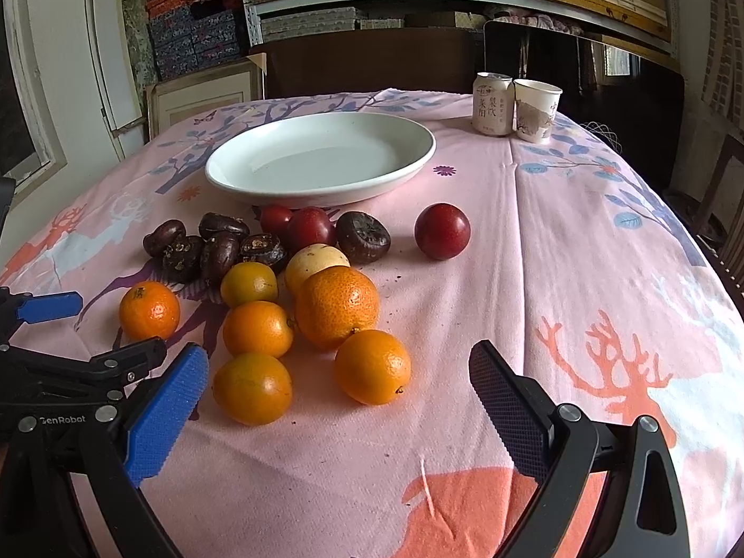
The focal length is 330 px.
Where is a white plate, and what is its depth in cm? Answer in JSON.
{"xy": [327, 158], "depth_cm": 38.0}
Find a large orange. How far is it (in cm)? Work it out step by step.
Location: (336, 302)
Edges: (298, 326), (372, 282)
Size in pixels = sqrt((372 - 298)**2 + (326 - 282)**2) = 86 px
Real size ~ 4.5 cm
Depth = focal length * real size / size in pixels = 330 * 4.5 / 86 = 17.3 cm
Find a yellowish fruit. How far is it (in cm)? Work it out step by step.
Location: (318, 256)
Edges: (285, 280), (338, 250)
Size in pixels = sqrt((338 - 285)**2 + (280 - 250)**2) = 61 px
Real size ~ 3.9 cm
Depth = focal length * real size / size in pixels = 330 * 3.9 / 61 = 21.1 cm
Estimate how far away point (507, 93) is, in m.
0.379
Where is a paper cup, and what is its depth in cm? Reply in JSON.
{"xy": [536, 100], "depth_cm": 35.0}
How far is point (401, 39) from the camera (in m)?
1.020
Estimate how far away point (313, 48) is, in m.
1.112
